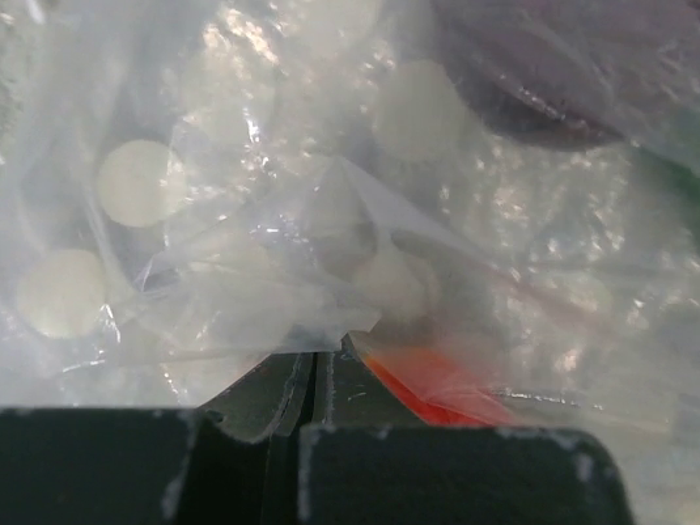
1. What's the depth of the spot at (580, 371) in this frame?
7.5 inches.
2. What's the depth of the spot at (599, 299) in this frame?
7.1 inches.
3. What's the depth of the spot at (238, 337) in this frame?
7.5 inches.
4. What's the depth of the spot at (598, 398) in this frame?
7.7 inches.
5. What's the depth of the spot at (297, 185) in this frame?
6.6 inches.
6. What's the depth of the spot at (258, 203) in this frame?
6.8 inches.
